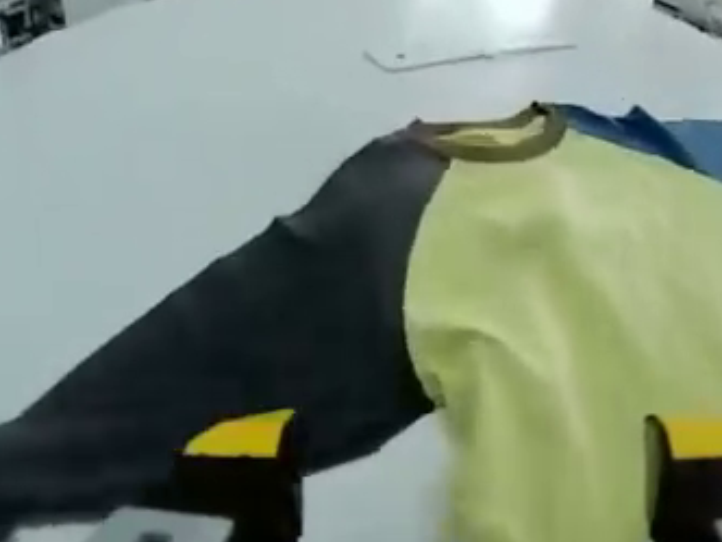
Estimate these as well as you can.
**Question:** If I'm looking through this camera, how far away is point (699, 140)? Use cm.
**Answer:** Somewhere near 34.9 cm.

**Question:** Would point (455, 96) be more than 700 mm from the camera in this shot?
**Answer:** No.

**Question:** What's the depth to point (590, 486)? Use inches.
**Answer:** The depth is 6.3 in.

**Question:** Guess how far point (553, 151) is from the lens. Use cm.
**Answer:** Estimated at 32.5 cm.

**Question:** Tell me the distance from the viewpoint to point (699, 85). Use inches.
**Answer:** 17.7 in, roughly.

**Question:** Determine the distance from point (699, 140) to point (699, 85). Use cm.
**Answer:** Just about 19.2 cm.

